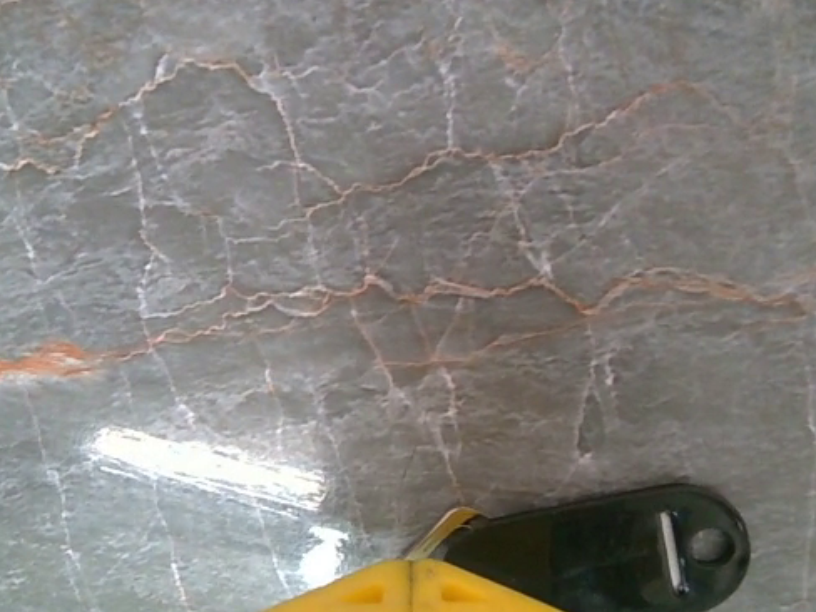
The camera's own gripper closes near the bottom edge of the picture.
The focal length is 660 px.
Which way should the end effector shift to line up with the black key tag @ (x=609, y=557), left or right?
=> Right.
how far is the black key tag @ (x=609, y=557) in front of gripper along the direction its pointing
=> 0.8 cm.
